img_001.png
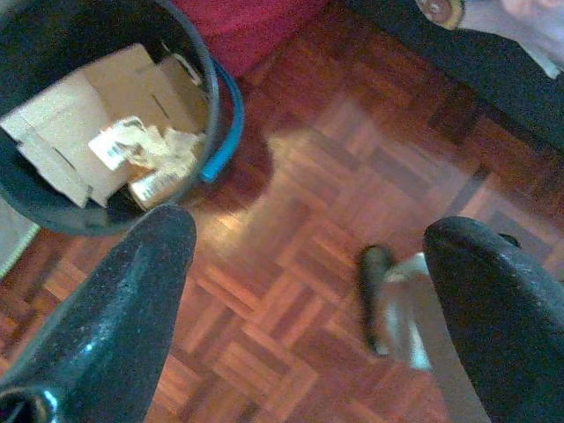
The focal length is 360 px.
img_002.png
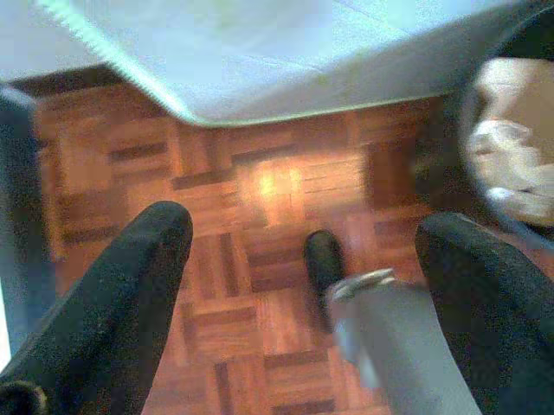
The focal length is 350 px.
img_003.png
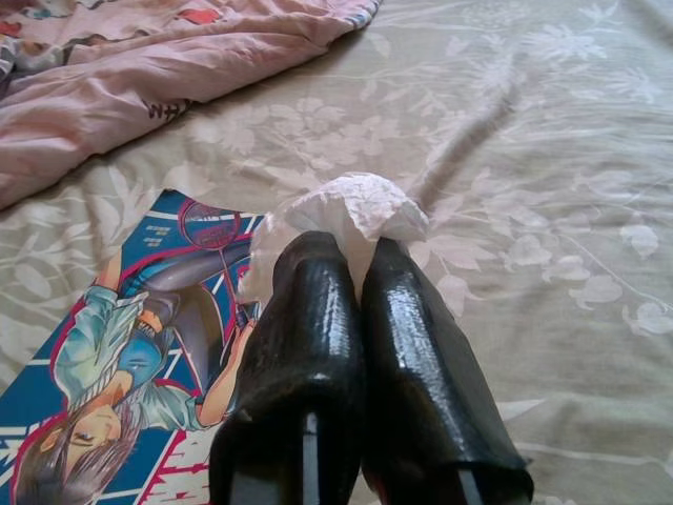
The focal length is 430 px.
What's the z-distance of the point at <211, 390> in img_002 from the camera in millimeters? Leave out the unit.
653
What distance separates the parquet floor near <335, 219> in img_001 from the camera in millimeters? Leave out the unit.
650
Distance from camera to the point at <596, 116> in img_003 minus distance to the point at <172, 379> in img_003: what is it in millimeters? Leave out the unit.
144
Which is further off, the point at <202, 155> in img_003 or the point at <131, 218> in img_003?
point at <202, 155> in img_003
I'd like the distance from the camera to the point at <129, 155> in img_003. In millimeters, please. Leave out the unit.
392
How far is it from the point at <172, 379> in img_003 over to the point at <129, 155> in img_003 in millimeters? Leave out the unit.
251
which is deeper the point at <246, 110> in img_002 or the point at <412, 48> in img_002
point at <246, 110> in img_002
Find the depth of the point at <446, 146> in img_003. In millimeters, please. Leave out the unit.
361
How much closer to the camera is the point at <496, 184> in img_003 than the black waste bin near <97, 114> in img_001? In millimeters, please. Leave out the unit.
177
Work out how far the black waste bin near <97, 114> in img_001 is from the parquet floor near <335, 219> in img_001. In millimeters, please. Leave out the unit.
417
